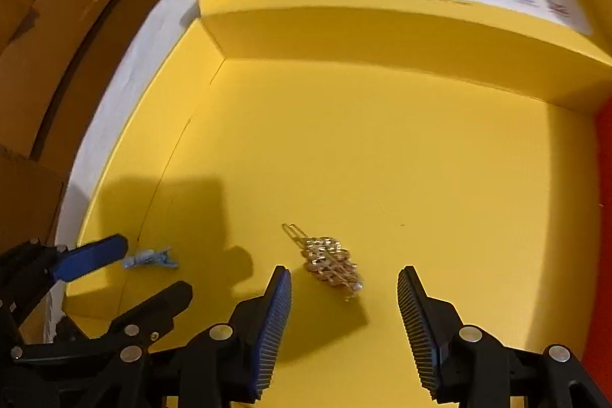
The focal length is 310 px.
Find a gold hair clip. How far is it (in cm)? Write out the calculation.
Pixel: (330, 262)
Edges: (310, 273), (335, 239)
Size in pixels = √((335 - 310)² + (273 - 239)²) = 42 px
True size ≈ 2.3 cm
Distance from the camera = focal length · true size / size in pixels = 310 · 2.3 / 42 = 17.0 cm
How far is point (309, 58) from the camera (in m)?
0.227
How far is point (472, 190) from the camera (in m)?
0.170
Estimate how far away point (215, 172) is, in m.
0.211
